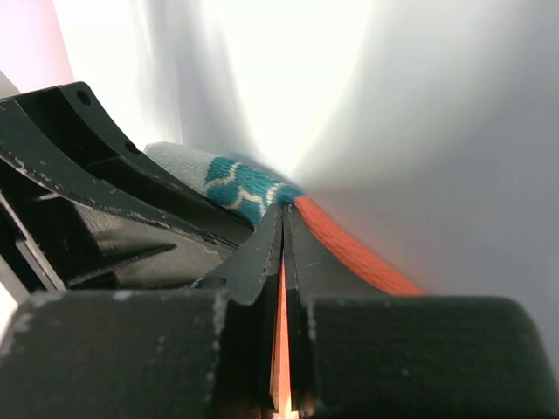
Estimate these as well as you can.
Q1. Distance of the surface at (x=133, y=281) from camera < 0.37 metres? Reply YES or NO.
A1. YES

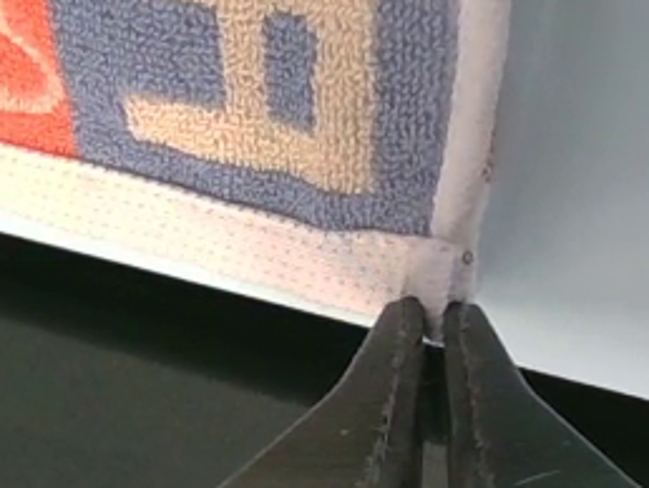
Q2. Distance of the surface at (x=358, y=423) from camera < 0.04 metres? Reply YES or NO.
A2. NO

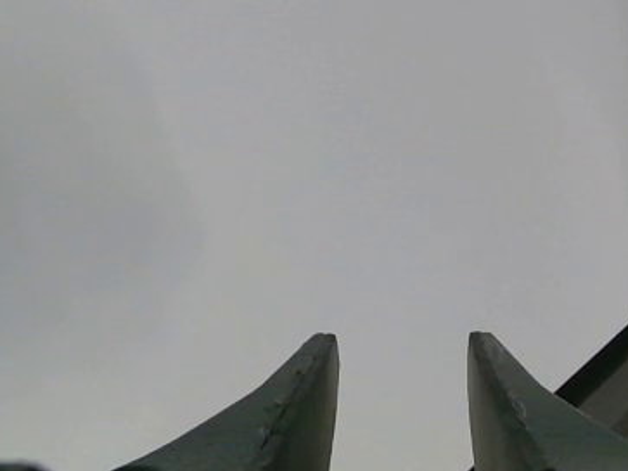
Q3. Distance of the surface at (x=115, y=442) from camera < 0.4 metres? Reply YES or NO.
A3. YES

